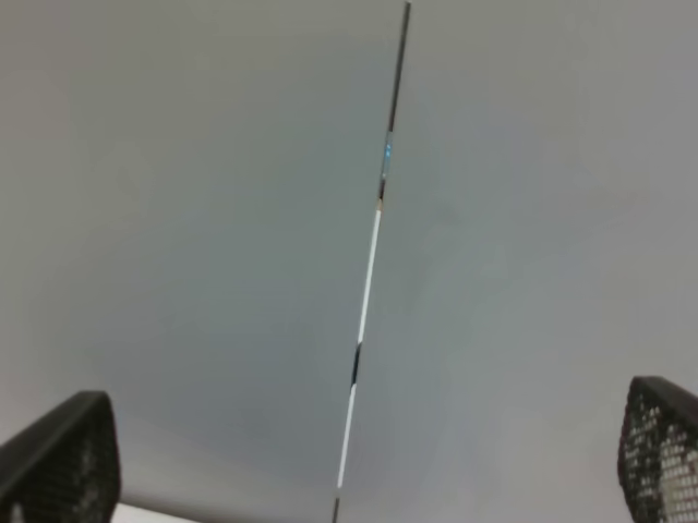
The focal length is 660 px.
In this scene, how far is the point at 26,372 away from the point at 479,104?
0.438 meters

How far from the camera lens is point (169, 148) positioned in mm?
460

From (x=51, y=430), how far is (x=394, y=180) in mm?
364

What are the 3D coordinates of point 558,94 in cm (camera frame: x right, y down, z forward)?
(12.7, -10.3, 40.8)

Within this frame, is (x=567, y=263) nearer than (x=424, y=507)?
Yes

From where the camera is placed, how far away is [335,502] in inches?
23.10

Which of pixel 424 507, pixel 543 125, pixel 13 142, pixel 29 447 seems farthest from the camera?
pixel 424 507

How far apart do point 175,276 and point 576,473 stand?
349 mm

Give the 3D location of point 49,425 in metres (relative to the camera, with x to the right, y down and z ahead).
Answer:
(-0.043, 0.023, 0.096)

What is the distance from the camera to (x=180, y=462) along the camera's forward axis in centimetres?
59.7

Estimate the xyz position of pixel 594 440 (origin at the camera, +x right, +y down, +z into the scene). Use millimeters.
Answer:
(186, 136, 512)

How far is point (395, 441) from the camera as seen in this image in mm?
543

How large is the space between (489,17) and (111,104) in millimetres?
254

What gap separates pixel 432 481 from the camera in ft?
1.826

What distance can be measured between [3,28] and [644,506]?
0.484 metres

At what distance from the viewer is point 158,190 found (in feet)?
1.557

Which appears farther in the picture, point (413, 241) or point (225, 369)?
point (225, 369)

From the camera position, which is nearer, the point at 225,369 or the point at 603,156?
the point at 603,156

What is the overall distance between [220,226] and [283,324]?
0.293 ft

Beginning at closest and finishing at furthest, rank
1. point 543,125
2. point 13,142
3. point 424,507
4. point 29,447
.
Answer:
point 29,447 → point 543,125 → point 13,142 → point 424,507

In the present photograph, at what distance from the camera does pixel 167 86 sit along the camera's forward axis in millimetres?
443

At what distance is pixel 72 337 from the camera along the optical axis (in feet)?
1.805

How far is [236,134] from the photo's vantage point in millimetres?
448
